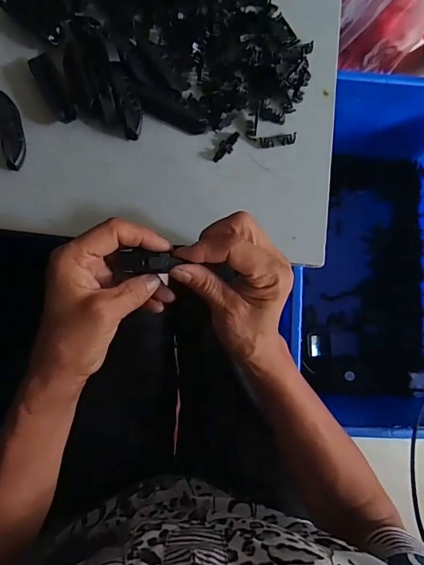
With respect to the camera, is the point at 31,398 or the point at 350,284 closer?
the point at 31,398

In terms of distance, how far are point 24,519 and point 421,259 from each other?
3.078 ft

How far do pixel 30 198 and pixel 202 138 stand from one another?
0.172 meters

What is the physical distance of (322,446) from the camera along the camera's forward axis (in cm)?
33.9

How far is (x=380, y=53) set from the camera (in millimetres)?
843

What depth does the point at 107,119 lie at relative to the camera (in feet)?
1.173

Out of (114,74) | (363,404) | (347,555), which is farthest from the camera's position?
(363,404)

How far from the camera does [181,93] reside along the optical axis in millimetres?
363

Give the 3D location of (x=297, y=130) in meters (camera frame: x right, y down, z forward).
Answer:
(0.083, -0.150, 0.380)

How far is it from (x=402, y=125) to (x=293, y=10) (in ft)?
1.597

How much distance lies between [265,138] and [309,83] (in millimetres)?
75

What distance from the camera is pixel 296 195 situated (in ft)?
1.230

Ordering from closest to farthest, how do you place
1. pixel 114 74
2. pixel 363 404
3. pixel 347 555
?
pixel 347 555 → pixel 114 74 → pixel 363 404

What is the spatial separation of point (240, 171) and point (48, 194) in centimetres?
18.3

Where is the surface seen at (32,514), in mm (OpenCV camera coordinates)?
(-148, 191, 320)

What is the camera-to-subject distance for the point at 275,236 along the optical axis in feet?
1.220

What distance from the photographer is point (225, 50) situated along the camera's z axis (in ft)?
1.222

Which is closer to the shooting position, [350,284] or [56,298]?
[56,298]

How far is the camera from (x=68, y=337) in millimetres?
251

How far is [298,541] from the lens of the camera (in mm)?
284

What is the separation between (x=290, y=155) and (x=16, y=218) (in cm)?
26.5

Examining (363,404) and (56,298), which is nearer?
(56,298)

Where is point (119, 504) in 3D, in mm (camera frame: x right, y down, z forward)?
(-100, 239, 421)
